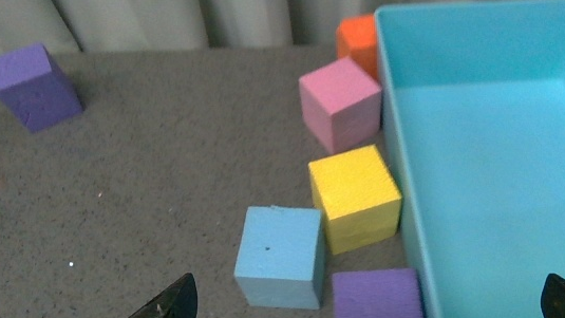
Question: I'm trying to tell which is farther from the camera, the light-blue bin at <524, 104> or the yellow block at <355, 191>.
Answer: light-blue bin

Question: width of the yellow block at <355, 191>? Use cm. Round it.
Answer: 6

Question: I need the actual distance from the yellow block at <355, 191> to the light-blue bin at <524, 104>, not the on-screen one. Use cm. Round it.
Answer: 25

